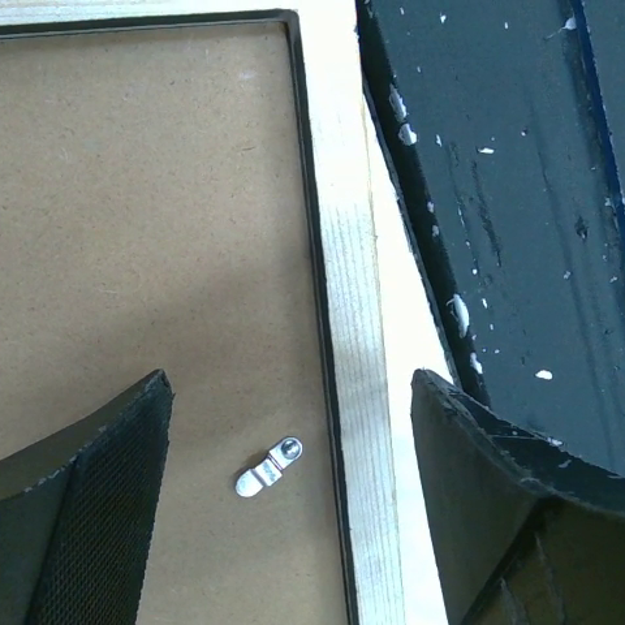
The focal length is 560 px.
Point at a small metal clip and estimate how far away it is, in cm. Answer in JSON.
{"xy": [268, 468], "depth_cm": 17.1}
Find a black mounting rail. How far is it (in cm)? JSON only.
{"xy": [538, 195], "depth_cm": 17.6}
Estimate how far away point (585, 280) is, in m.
0.186
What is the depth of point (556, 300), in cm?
18.5
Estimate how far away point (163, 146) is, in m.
0.145
